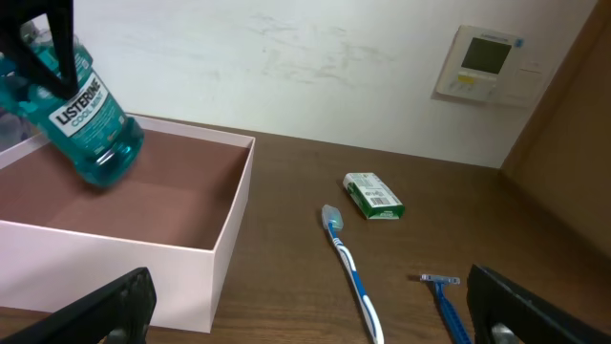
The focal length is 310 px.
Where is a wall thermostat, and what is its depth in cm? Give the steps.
Pixel: (480, 75)
Edges: (485, 101), (499, 32)
Span in the image = sqrt((499 - 485)**2 + (101 - 32)**2) = 70 px
Actual span ~ 12.8 cm
Depth = focal length * actual span / span in the image = 310 * 12.8 / 70 = 56.7 cm
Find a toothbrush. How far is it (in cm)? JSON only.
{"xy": [331, 216], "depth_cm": 39.6}
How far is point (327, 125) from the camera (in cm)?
62.9
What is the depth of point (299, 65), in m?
0.56
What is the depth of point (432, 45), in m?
0.56
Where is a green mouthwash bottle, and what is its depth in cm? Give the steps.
Pixel: (77, 116)
Edges: (42, 132), (94, 71)
Span in the image = sqrt((94 - 42)**2 + (132 - 71)**2) = 80 px
Actual span ~ 6.7 cm
Depth = focal length * actual span / span in the image = 310 * 6.7 / 80 = 26.0 cm
